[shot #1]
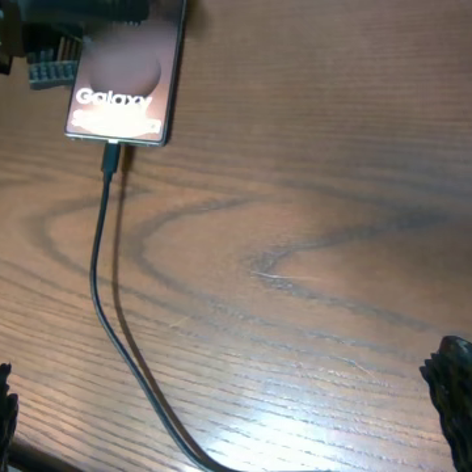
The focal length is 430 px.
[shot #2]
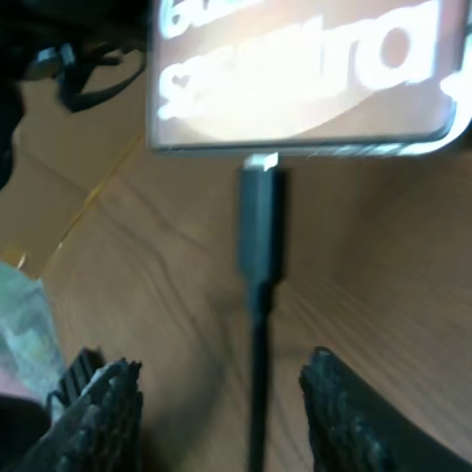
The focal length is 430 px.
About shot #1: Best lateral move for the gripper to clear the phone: right.
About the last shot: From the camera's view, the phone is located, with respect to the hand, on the right.
